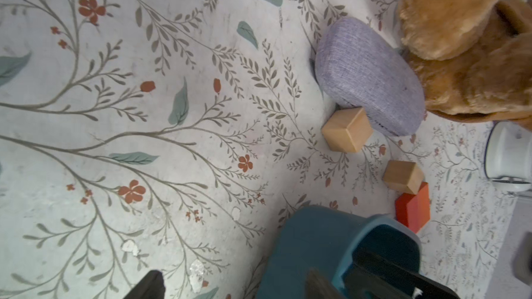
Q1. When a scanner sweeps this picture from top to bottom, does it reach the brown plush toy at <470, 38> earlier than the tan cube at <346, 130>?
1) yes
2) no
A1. 1

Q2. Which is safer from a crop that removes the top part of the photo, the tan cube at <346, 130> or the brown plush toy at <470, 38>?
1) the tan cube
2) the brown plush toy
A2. 1

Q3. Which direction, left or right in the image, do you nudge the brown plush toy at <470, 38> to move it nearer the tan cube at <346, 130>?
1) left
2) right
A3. 1

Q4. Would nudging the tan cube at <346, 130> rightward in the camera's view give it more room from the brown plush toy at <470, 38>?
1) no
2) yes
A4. 1

